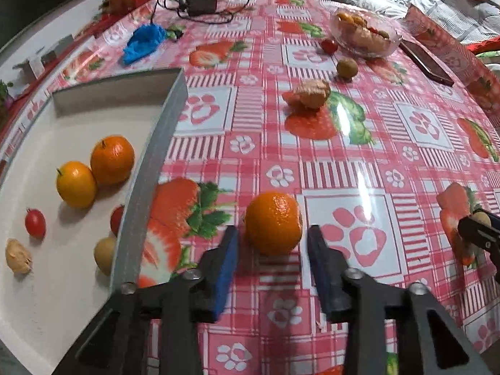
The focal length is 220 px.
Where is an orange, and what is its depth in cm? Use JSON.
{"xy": [272, 215], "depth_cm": 10.3}
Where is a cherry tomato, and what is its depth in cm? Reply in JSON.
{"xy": [328, 45], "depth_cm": 26.5}
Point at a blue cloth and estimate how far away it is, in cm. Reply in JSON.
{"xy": [145, 40], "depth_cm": 27.0}
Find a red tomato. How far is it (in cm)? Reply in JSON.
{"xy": [117, 213], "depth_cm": 11.0}
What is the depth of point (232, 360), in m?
0.090
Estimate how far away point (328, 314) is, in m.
0.062
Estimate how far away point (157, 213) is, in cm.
13.6
